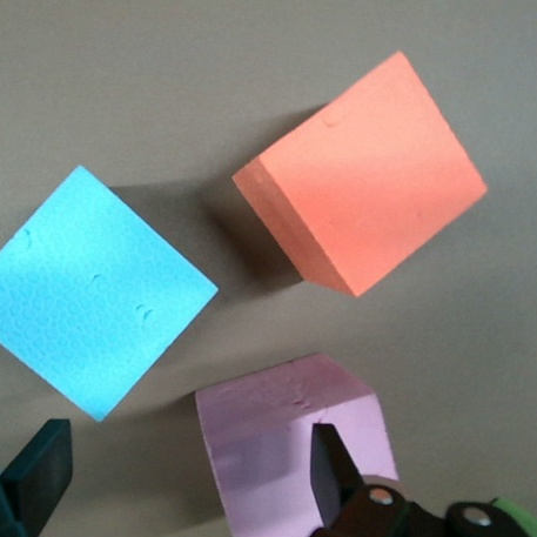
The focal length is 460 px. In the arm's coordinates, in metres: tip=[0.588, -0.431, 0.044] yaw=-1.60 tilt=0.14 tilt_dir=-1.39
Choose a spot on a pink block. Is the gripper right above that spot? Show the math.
Pink block: at (259, 416)
Going straight down, the gripper lands at: (183, 403)
Offset right in the image ≈ 0.026 m
Offset up in the image ≈ 0.010 m (as if seen from straight overhead; perspective puts the point's pixel below the landing spot)
Image right, in the arm's axes = (cos(yaw), sin(yaw)) = (cos(-1.60), sin(-1.60)) = (-0.029, -1.000)
Image up, in the arm's axes = (-sin(yaw), cos(yaw)) = (1.000, -0.029)
Move = offset right · image right + offset up · image up = 0.026 · (-0.029, -1.000) + 0.010 · (1.000, -0.029) = (0.009, -0.026) m
Target = tip + move = (0.588, -0.431) + (0.009, -0.026) = (0.597, -0.457) m
Distance to move = √(0.009² + (-0.026)²) = 0.028 m
Lined up (within 0.02 m)? 0.028 ≥ 0.02, so no
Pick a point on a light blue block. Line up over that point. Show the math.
Light blue block: at (87, 295)
Going straight down, the gripper lands at: (183, 403)
Offset right in the image ≈ -0.033 m
Offset up in the image ≈ 0.058 m
Image right, in the arm's axes = (cos(yaw), sin(yaw)) = (cos(-1.60), sin(-1.60)) = (-0.029, -1.000)
Image up, in the arm's axes = (-sin(yaw), cos(yaw)) = (1.000, -0.029)
Move = offset right · image right + offset up · image up = -0.033 · (-0.029, -1.000) + 0.058 · (1.000, -0.029) = (0.059, 0.031) m
Target = tip + move = (0.588, -0.431) + (0.059, 0.031) = (0.647, -0.400) m
Distance to move = √(0.059² + 0.031²) = 0.067 m
Lined up before the move (within 0.02 m)? 0.067 ≥ 0.02, so no
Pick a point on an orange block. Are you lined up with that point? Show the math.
Orange block: at (374, 175)
Going straight down, the gripper lands at: (183, 403)
Offset right in the image ≈ 0.064 m
Offset up in the image ≈ 0.097 m
Image right, in the arm's axes = (cos(yaw), sin(yaw)) = (cos(-1.60), sin(-1.60)) = (-0.029, -1.000)
Image up, in the arm's axes = (-sin(yaw), cos(yaw)) = (1.000, -0.029)
Move = offset right · image right + offset up · image up = 0.064 · (-0.029, -1.000) + 0.097 · (1.000, -0.029) = (0.095, -0.067) m
Target = tip + move = (0.588, -0.431) + (0.095, -0.067) = (0.683, -0.498) m
Distance to move = √(0.095² + (-0.067)²) = 0.116 m
Lined up (within 0.02 m)? 0.116 ≥ 0.02, so no
